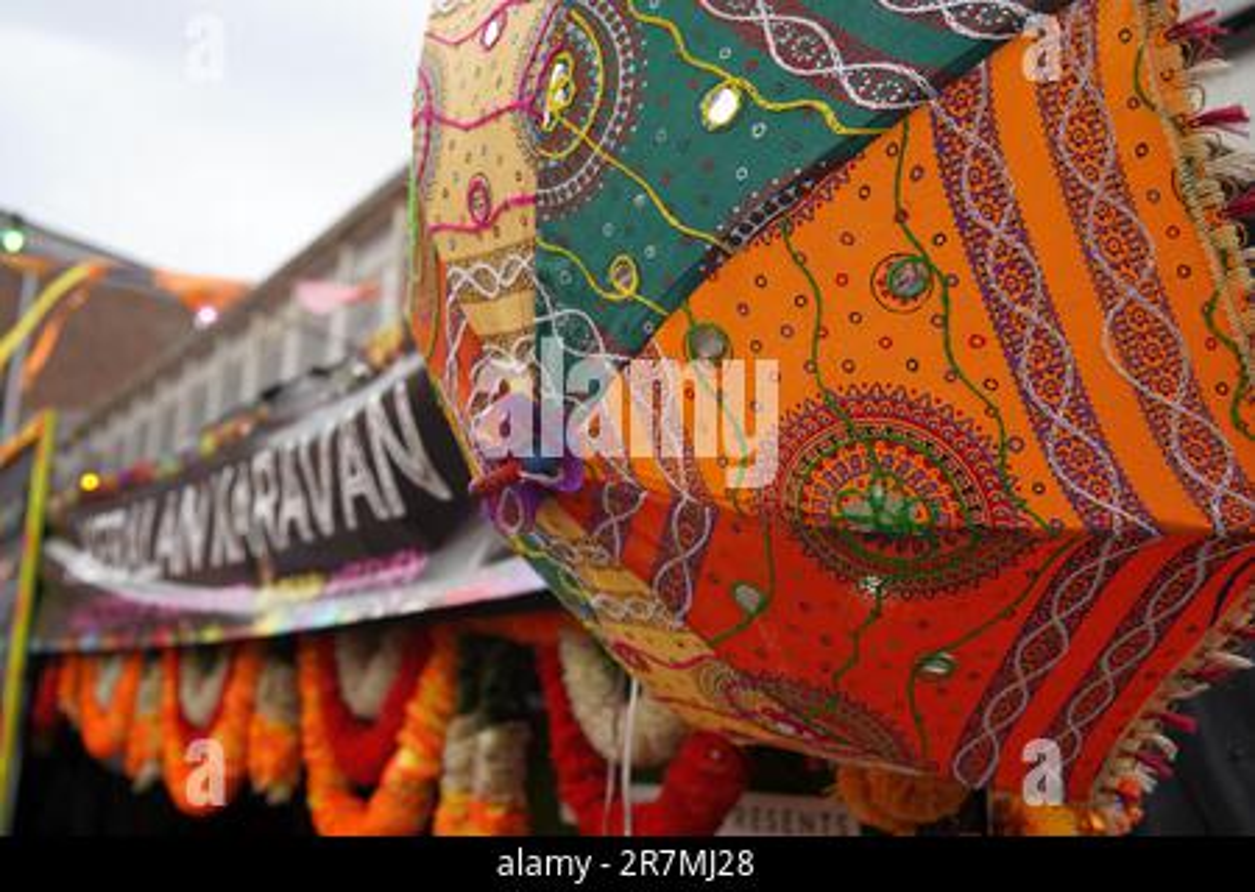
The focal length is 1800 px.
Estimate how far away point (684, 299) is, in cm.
259.6
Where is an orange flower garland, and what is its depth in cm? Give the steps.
Pixel: (400, 770)
Endpoints: (330, 834), (455, 639)
Apparent size = √((455 − 330)² + (834 − 639)²) = 232 px
Real size ≈ 56.1 cm
Distance = focal length × real size / apparent size = 1800 × 56.1 / 232 = 435.3 cm
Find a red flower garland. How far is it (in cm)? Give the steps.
Pixel: (684, 776)
Endpoints: (550, 734), (726, 812)
Apparent size = √((726 − 550)² + (812 − 734)²) = 193 px
Real size ≈ 39.0 cm
Distance = focal length × real size / apparent size = 1800 × 39.0 / 193 = 363.7 cm
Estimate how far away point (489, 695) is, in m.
4.292
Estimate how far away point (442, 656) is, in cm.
439.6
